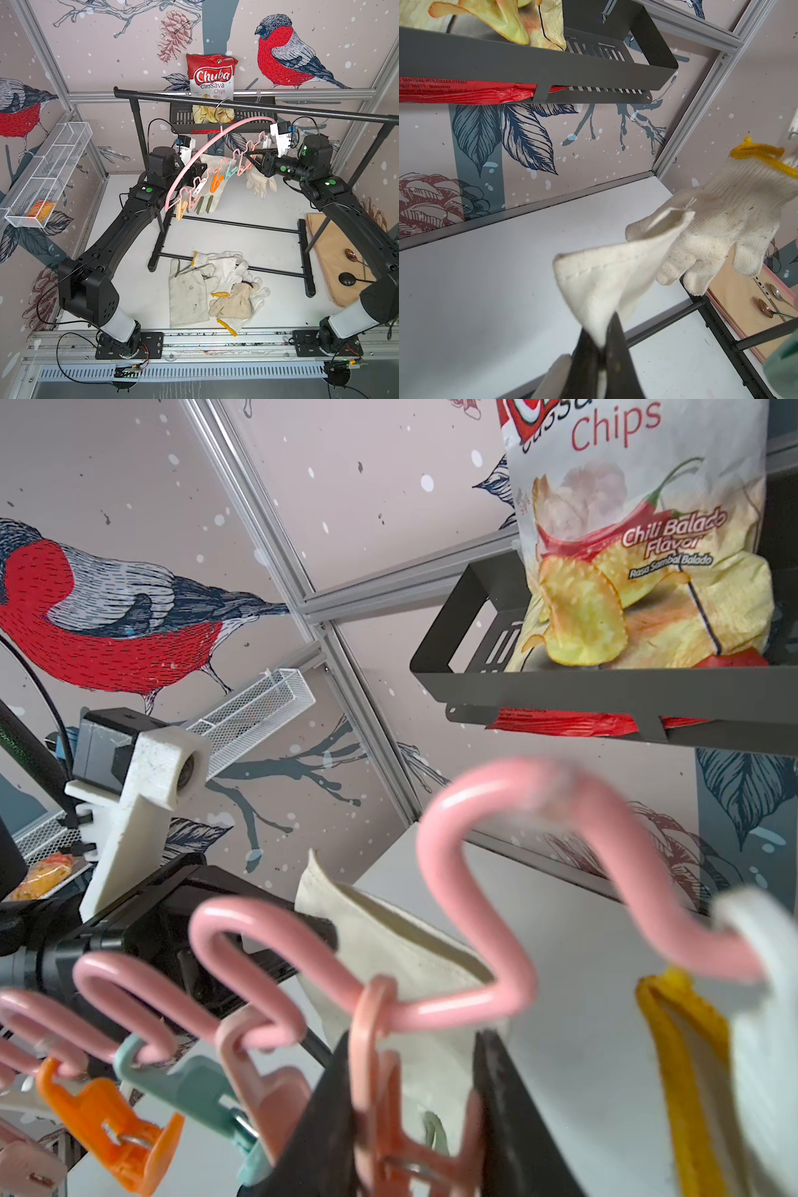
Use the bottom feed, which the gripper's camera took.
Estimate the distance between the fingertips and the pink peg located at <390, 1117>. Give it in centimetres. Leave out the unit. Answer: 1.7
